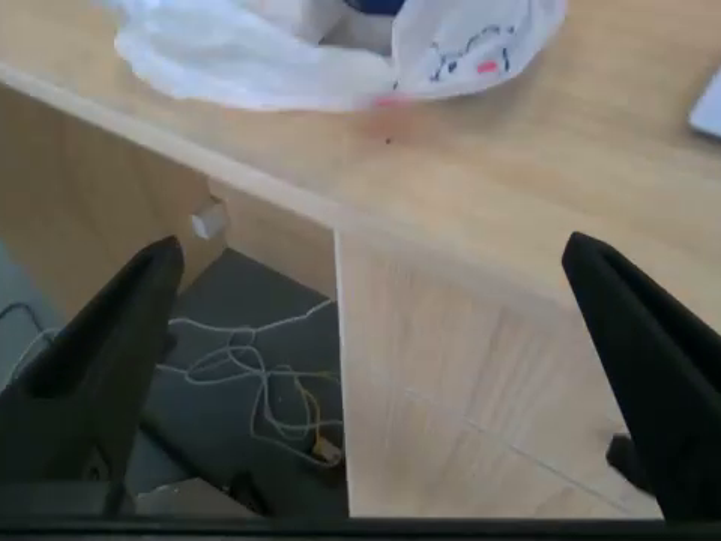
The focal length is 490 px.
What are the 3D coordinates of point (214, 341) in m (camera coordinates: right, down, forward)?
(-0.383, 0.186, 1.265)

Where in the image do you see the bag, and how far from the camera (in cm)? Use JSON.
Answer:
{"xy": [311, 54], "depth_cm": 24.9}

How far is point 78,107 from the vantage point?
0.314 meters

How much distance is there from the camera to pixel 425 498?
1.654 feet

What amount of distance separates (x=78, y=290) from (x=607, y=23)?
1176mm

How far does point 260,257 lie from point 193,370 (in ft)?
1.183

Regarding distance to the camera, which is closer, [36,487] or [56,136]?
[36,487]

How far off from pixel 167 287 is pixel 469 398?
0.747 ft

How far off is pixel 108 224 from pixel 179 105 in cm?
95.0

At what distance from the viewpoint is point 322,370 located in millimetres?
1202

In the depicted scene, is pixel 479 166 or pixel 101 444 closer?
pixel 101 444

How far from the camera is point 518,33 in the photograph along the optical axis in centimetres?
25.8

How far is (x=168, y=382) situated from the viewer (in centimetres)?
122.6

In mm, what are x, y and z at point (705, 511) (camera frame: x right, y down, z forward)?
(53, 37, 77)

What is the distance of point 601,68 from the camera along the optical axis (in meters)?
0.302

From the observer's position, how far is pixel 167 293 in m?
0.111

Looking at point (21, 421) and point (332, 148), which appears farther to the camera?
point (332, 148)

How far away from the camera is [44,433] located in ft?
0.218
